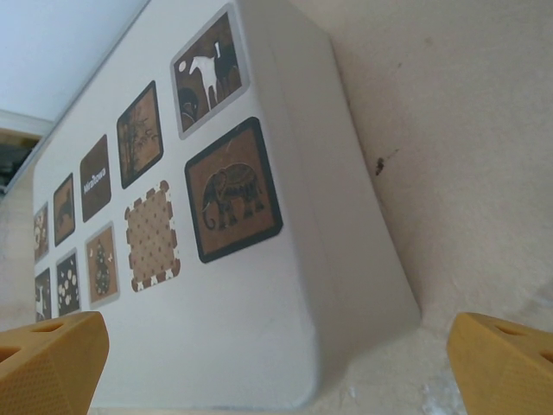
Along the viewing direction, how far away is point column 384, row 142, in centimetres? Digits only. 16.7
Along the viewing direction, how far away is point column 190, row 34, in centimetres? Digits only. 13.5
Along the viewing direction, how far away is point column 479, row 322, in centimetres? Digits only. 8.3
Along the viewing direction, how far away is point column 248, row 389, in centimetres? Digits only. 10.3
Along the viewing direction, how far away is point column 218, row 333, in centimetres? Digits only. 11.2
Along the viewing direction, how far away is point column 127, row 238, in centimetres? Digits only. 15.6
